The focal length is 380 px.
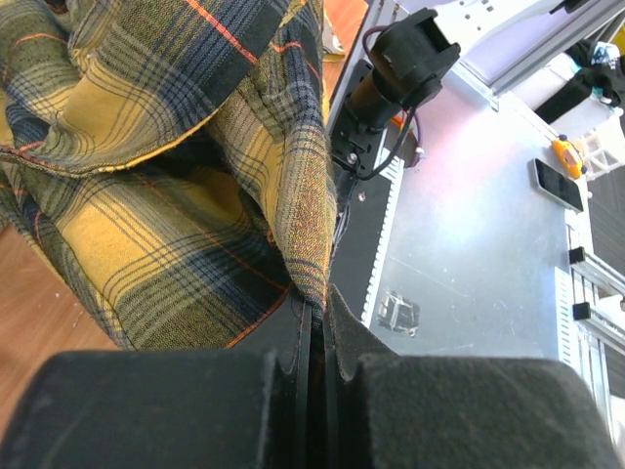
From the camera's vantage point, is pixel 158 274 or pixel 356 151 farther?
pixel 356 151

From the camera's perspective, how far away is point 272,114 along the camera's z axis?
13.3cm

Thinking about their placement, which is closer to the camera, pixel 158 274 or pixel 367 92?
pixel 158 274

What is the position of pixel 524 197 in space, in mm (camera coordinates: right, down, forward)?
(369, -72, 677)

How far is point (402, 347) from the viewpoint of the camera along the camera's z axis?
1.397 feet

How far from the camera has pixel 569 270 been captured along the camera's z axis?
2.200ft

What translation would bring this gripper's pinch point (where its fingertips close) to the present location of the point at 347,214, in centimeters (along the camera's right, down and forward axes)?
(3.4, -4.6, 30.0)

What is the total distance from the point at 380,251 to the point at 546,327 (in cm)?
32.3

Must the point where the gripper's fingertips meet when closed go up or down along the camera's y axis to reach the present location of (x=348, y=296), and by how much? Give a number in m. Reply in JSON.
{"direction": "down", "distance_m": 0.044}

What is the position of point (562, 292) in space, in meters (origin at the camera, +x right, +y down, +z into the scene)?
(0.411, 0.092, 0.635)

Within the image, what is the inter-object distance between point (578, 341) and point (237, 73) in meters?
0.69

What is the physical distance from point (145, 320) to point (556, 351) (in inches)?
24.36

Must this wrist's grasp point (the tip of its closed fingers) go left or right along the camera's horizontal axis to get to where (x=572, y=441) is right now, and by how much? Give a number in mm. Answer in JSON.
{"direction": "right", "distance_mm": 20}

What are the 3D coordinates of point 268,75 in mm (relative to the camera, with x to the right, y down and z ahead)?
(-18, -57, 133)

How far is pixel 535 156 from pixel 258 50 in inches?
30.58

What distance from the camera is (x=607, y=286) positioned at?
0.70 m

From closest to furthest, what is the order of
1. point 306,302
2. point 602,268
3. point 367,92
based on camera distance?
point 306,302 < point 367,92 < point 602,268

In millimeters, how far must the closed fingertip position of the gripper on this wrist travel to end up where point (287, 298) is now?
36

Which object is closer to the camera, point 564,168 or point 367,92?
point 367,92

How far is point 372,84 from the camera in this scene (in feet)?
1.51

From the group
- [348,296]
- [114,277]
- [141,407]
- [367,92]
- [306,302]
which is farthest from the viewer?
[367,92]

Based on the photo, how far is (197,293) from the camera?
0.464 ft

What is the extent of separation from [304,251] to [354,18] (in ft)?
2.00

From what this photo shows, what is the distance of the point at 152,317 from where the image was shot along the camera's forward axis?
0.451 ft

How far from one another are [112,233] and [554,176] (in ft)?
2.68

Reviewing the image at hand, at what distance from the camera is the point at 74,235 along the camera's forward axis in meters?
0.15

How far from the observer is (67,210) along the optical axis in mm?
151
